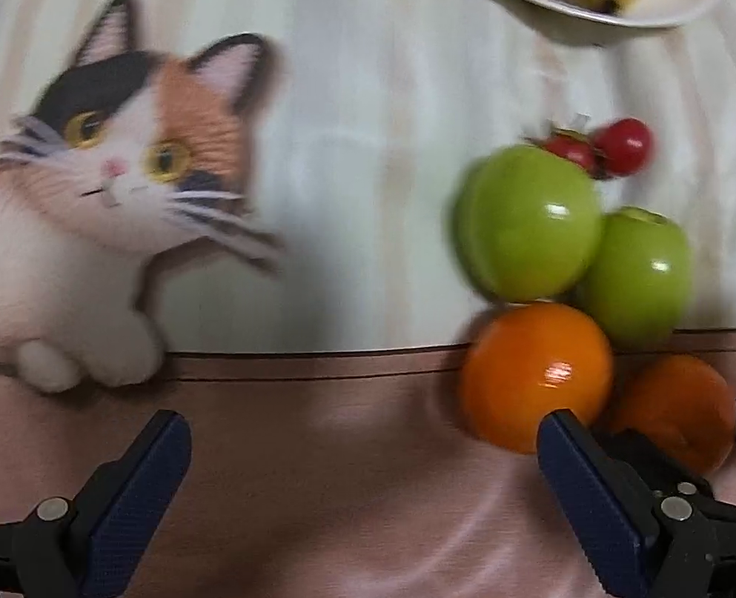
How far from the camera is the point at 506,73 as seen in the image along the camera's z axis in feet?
0.579

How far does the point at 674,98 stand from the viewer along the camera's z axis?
0.169 meters

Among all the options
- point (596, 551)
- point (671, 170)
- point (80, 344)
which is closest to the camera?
point (596, 551)

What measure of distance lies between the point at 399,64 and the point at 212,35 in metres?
0.076

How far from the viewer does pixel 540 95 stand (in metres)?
0.178

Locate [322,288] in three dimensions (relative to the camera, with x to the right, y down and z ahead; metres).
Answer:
(-0.015, -0.004, 0.155)

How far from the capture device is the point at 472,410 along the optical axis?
15.1 centimetres

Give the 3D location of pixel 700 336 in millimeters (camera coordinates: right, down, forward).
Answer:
(152, 19, 168)

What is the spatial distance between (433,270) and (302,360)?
0.184 ft

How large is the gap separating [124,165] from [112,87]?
0.037 m

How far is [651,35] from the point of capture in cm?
16.4

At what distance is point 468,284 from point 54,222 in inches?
6.19

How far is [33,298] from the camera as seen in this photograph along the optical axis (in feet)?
0.442

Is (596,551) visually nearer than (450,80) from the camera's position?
Yes

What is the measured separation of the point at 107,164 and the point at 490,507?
193 mm

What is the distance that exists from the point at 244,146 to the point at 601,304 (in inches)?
5.62

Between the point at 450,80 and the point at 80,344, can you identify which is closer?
the point at 80,344

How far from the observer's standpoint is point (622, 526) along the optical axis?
6.5cm

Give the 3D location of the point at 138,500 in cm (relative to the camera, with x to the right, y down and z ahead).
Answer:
(-4.7, 4.2, 7.9)

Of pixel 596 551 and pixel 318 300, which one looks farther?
pixel 318 300

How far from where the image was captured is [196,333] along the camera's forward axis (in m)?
0.148

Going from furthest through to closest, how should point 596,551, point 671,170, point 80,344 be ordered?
point 671,170 → point 80,344 → point 596,551

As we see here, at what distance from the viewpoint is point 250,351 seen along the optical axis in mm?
151
